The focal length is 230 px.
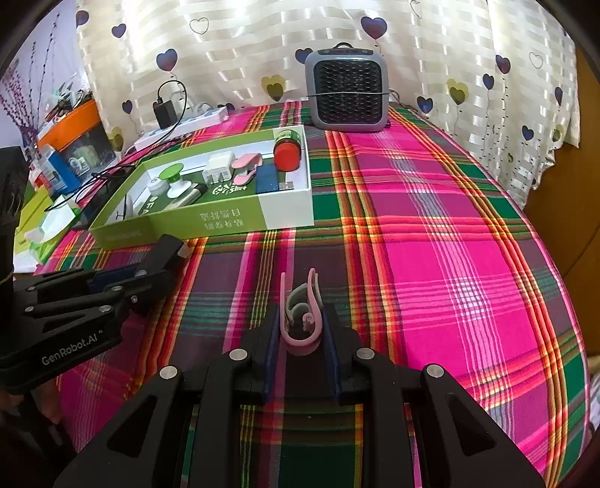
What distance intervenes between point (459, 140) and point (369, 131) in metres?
0.440

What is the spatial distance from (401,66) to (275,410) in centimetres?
64.0

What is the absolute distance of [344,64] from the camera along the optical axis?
0.742ft

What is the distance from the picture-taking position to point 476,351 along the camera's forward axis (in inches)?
3.86

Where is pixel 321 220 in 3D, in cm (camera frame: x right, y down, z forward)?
(1.9, -2.5, 18.4)

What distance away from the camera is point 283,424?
0.092m

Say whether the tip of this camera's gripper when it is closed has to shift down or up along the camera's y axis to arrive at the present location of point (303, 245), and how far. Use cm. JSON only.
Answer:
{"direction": "up", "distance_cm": 4.1}

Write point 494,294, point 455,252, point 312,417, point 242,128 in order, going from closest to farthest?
point 312,417
point 494,294
point 455,252
point 242,128

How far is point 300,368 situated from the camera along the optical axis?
4.42 inches

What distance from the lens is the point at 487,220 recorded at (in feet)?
0.535

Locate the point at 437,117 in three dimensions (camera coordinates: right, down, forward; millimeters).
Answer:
(373, -359, 456)

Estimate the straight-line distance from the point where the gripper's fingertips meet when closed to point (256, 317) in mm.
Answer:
28

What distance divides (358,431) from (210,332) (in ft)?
0.339

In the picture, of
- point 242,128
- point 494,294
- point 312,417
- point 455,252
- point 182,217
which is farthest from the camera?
point 242,128

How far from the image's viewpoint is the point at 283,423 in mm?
93

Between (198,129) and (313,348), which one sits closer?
(313,348)

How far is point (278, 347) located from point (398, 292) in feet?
0.276

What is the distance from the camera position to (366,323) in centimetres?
12.4

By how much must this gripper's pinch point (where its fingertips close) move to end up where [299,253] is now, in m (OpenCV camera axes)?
(0.000, -0.035, 0.036)

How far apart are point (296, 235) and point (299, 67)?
48.5 cm

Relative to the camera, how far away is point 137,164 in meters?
0.368

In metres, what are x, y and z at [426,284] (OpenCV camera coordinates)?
(0.084, 0.022, 0.134)

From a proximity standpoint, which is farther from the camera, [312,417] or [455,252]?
[455,252]

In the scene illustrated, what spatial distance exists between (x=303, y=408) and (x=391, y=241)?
0.127 meters

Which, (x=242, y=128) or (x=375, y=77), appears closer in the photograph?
(x=375, y=77)

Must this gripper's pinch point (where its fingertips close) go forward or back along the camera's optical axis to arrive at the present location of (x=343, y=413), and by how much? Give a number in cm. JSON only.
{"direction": "back", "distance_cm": 3.6}

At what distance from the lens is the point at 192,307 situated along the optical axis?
144 mm
